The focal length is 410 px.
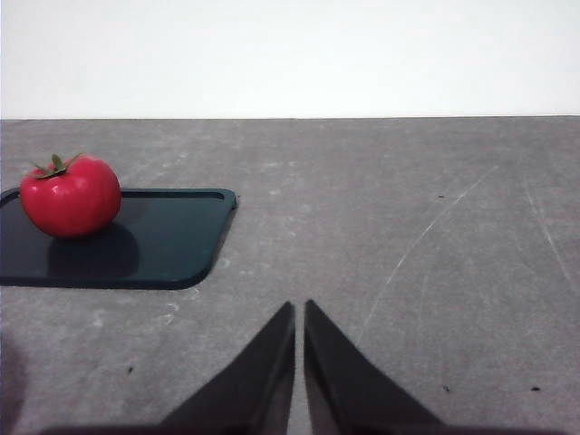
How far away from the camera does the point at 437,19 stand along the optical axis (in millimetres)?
616

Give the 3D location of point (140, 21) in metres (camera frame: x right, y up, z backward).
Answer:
(-0.245, 0.304, -0.639)

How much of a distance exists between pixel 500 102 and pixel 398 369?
1.866 feet

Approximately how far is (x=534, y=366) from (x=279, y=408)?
9.04 inches

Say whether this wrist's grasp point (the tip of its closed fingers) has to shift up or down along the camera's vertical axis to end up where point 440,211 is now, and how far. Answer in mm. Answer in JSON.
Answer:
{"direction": "up", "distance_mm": 35}

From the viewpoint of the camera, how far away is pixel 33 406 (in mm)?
240

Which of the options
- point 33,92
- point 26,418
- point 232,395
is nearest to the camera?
point 232,395

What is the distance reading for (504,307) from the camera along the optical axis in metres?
0.302

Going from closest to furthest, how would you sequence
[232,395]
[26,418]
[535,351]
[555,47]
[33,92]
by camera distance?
1. [232,395]
2. [26,418]
3. [535,351]
4. [555,47]
5. [33,92]

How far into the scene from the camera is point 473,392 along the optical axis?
24.1 cm

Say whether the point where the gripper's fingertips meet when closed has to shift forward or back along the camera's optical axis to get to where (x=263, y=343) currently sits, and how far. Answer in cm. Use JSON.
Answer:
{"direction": "back", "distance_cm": 2.9}

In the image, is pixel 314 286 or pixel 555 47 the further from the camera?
pixel 555 47

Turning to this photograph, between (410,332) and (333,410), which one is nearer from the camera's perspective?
(333,410)

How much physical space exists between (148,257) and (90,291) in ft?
0.169

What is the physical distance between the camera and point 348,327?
0.288 meters

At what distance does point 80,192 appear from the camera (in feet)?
1.165

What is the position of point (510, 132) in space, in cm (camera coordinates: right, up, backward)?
(32.0, 12.6, -61.7)

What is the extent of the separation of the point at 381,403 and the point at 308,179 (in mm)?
430

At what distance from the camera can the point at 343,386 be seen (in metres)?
0.077

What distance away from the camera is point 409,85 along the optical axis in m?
0.666

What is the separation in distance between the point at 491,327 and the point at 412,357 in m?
0.066

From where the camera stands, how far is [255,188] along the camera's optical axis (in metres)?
0.478

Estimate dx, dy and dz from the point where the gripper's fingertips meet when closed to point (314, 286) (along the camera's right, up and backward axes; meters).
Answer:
(0.012, -0.027, -0.203)

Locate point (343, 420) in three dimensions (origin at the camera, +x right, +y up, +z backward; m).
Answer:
(0.008, -0.034, -0.068)

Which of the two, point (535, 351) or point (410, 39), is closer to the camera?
point (535, 351)

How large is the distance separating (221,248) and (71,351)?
0.467 ft

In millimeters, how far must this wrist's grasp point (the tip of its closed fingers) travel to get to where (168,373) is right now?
173
